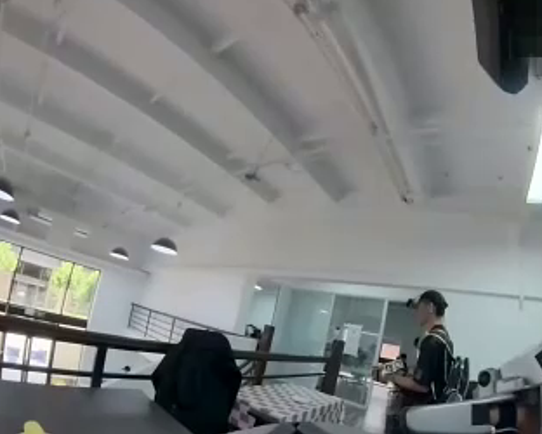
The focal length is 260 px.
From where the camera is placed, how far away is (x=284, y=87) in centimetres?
278.1

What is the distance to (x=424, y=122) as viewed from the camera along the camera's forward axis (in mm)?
2432

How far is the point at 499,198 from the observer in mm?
2680

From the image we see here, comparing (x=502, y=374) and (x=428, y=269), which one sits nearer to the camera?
(x=502, y=374)

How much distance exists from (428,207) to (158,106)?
3826 mm

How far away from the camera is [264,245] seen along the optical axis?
460.0 centimetres

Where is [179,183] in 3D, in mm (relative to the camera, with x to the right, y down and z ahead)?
(-1600, -633, 4723)

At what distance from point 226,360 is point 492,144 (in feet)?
10.224

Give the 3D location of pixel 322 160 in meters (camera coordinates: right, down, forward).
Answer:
(0.671, -0.771, 3.580)

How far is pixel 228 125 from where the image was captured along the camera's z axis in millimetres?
3521

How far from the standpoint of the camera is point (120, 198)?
16.730 feet

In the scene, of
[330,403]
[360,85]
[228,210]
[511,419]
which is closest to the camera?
[511,419]

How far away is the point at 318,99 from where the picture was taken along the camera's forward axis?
2.763m

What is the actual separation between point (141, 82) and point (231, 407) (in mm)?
3671

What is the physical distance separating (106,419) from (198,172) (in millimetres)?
4062

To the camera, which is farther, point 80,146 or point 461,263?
point 80,146

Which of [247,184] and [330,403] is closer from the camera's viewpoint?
[330,403]

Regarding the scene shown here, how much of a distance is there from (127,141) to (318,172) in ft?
9.854

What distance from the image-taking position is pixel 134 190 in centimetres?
503.1

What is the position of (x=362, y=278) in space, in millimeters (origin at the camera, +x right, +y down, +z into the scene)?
(1281, 830, 3473)

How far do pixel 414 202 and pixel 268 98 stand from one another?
229.4cm

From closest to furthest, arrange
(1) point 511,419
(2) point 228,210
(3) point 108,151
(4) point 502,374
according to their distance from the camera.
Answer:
(1) point 511,419 → (4) point 502,374 → (3) point 108,151 → (2) point 228,210

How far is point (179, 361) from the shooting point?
4.052ft
